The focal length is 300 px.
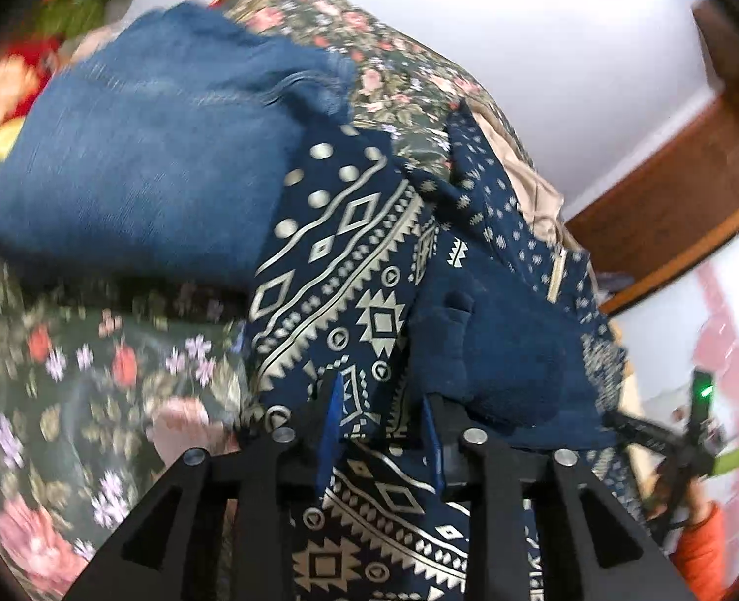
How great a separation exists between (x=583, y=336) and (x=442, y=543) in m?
0.283

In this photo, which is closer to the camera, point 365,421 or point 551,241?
point 365,421

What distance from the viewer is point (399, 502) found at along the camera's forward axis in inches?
4.98

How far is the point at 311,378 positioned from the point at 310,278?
0.047 metres

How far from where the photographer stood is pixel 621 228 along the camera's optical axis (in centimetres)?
143.6

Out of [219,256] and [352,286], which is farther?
[352,286]

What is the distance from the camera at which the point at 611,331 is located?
0.329m

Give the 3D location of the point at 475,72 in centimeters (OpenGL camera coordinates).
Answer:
(48.3, 106.7, -105.3)

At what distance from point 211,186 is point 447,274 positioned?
14.3 centimetres

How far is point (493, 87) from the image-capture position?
1114 millimetres

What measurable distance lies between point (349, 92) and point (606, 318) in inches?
16.71

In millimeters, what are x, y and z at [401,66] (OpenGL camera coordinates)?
(52, 415, -416)

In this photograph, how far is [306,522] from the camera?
0.401 feet

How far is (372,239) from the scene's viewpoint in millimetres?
152

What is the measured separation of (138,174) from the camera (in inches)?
3.69

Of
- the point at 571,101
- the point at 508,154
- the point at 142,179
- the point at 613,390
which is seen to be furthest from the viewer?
the point at 571,101

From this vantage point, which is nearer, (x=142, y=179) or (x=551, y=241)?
(x=142, y=179)

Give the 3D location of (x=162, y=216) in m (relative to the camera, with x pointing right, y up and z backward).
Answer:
(-0.087, 0.035, -0.101)

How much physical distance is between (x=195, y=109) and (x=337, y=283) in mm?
136

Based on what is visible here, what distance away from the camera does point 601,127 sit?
3.925ft

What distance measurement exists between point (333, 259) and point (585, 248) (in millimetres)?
2211

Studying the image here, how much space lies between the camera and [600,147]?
1342 mm

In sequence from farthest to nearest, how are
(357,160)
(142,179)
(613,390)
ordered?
(613,390) → (357,160) → (142,179)
